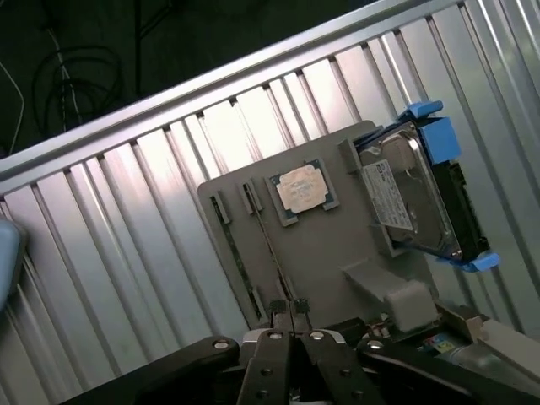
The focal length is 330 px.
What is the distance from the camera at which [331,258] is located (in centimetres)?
36.0

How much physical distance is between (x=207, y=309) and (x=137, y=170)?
17.3 centimetres

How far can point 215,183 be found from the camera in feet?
1.180

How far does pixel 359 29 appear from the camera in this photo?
36.9cm

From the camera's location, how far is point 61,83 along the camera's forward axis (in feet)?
3.840

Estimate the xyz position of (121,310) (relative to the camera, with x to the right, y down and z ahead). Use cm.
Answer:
(-16.3, 11.4, 36.5)

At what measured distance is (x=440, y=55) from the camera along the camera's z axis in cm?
37.0

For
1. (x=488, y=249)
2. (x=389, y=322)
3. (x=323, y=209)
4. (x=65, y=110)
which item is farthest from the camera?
(x=65, y=110)

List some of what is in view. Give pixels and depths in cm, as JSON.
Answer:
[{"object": "square silver processor", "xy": [302, 190], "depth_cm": 34.6}]

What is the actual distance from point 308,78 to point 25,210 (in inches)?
13.57

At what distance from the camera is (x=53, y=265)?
36.4 cm

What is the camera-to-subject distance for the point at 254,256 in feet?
1.179

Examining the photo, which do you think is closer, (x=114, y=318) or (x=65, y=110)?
(x=114, y=318)

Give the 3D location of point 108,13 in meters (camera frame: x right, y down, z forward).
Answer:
(-0.570, -0.684, 1.164)

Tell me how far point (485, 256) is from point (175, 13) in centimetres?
126.7

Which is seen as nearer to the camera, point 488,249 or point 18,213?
point 488,249

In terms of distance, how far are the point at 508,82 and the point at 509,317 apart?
0.268m

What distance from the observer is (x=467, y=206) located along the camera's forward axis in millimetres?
216
